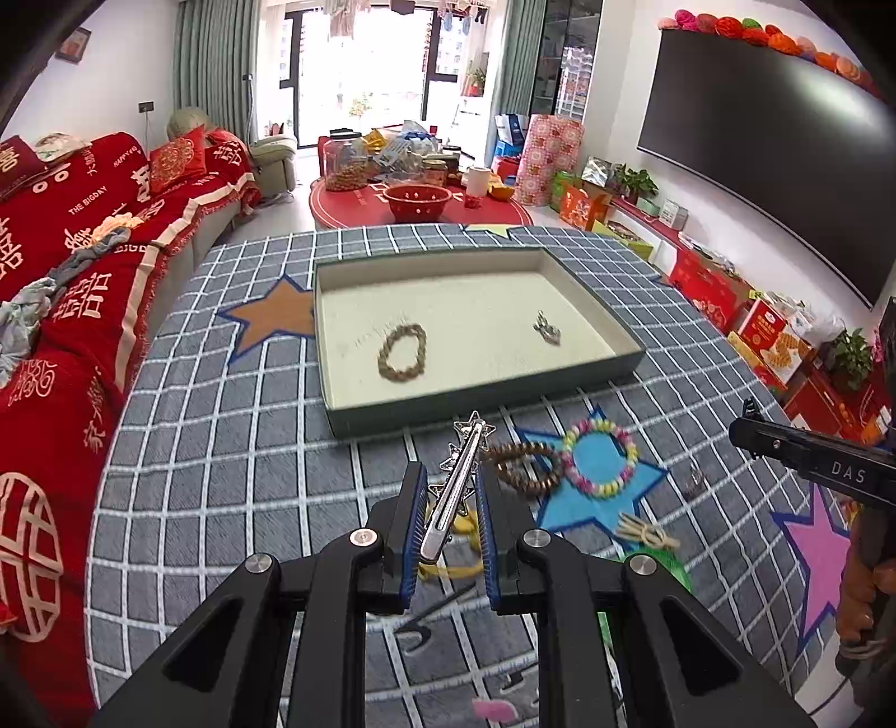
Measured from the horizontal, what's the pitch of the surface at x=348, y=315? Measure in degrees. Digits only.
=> 1
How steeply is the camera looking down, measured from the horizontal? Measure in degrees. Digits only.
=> 43
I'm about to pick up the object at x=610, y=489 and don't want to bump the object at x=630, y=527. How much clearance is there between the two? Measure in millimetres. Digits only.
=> 15
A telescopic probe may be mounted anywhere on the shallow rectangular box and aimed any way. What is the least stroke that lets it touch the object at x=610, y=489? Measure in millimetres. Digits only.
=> 31
